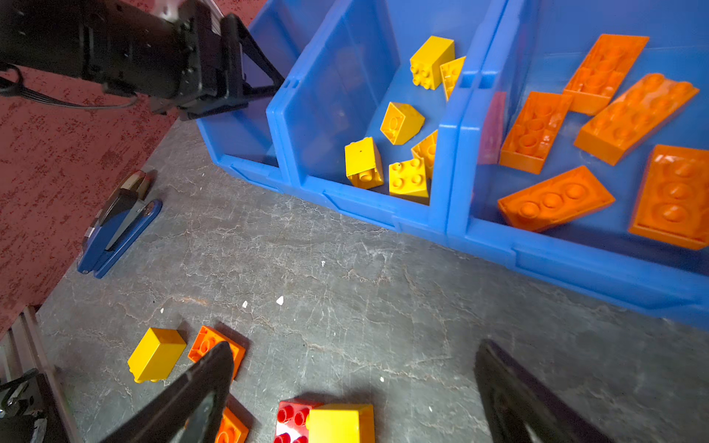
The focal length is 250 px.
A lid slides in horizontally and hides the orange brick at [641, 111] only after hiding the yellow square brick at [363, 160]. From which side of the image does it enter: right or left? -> left
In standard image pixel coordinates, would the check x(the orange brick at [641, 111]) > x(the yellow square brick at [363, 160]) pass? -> yes
